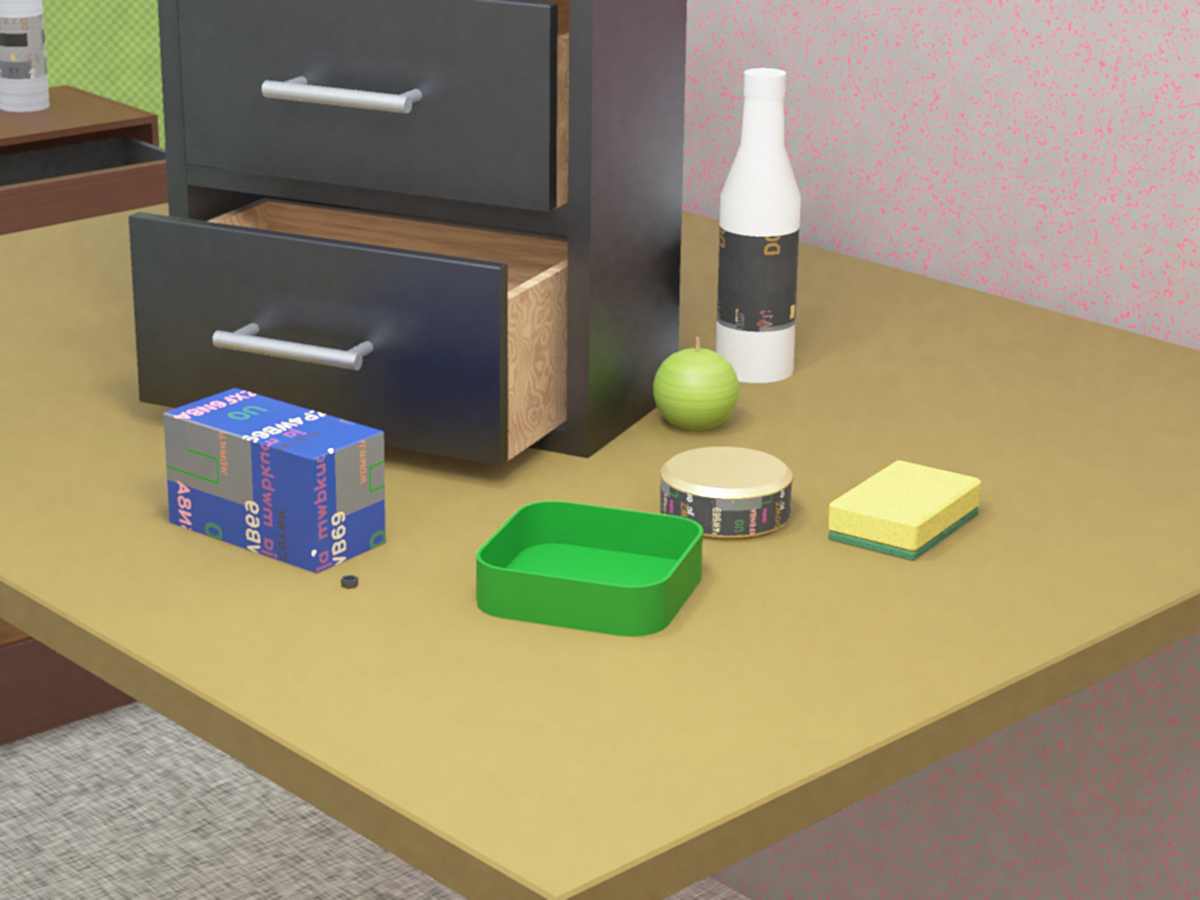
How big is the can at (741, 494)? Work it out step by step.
Physical size ≈ 8.4 cm
Endpoints: (660, 494), (791, 494)
Apparent size = 791 - 660 = 131 px
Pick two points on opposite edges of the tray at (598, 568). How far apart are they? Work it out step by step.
Physical size ≈ 13.4 cm
Endpoints: (476, 553), (698, 582)
Apparent size = √((698 - 476)² + (582 - 553)²) = 224 px
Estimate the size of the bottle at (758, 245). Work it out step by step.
Physical size ≈ 23.6 cm
Endpoints: (754, 382), (764, 69)
Apparent size = √((764 - 754)² + (382 - 69)²) = 313 px
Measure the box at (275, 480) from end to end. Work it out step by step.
Physical size ≈ 14.8 cm
Endpoints: (165, 448), (384, 512)
Apparent size = √((384 - 165)² + (512 - 448)²) = 228 px
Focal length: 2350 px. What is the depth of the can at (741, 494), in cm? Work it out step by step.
Depth = focal length · physical size / apparent size = 2350 · 8.4 / 131 = 150.7 cm
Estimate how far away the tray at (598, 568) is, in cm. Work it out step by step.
Depth = focal length · physical size / apparent size = 2350 · 13.4 / 224 = 140.6 cm
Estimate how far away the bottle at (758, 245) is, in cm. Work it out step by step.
Depth = focal length · physical size / apparent size = 2350 · 23.6 / 313 = 177.2 cm
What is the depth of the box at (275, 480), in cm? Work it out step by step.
Depth = focal length · physical size / apparent size = 2350 · 14.8 / 228 = 152.5 cm
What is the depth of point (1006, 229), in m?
2.006
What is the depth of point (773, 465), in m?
1.522
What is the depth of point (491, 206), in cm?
159.9
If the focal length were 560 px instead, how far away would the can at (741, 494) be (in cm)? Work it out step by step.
Depth = focal length · physical size / apparent size = 560 · 8.4 / 131 = 35.9 cm
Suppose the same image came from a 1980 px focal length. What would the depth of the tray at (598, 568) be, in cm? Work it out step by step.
Depth = focal length · physical size / apparent size = 1980 · 13.4 / 224 = 118.4 cm
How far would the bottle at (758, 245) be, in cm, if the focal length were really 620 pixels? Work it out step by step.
Depth = focal length · physical size / apparent size = 620 · 23.6 / 313 = 46.7 cm
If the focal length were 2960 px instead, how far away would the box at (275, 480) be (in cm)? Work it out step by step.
Depth = focal length · physical size / apparent size = 2960 · 14.8 / 228 = 192.1 cm
